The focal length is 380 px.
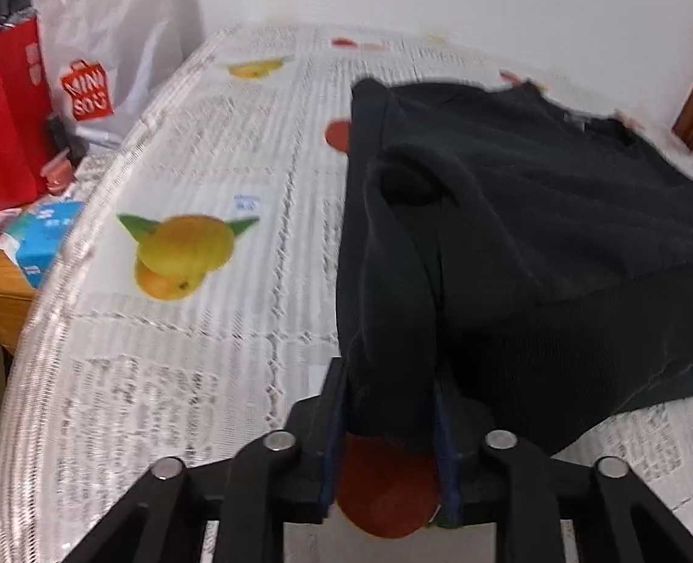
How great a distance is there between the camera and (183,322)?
16.4 cm

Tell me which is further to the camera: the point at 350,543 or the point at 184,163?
the point at 184,163

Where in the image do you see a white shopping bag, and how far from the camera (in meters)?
[114, 39], 0.343 meters

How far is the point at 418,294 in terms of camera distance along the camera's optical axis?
0.106 metres

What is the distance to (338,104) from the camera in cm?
30.6

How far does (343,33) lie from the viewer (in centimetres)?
43.3

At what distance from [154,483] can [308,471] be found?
0.035m

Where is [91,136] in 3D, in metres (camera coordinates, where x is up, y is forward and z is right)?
(0.212, 0.438, -0.394)

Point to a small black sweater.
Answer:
(565, 241)

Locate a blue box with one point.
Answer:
(44, 232)

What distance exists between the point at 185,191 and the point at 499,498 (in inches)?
8.98

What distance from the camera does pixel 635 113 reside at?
19.47 inches

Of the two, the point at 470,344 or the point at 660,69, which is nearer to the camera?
the point at 470,344

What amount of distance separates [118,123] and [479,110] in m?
0.476

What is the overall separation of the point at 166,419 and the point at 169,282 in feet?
0.234

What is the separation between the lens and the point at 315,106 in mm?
298

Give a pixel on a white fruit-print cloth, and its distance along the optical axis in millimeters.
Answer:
[199, 338], 161 millimeters

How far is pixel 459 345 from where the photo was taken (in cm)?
11.3

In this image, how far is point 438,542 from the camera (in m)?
0.116

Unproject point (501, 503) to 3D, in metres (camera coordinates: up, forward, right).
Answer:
(-0.046, 0.061, 0.030)

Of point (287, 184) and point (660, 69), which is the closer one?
point (287, 184)
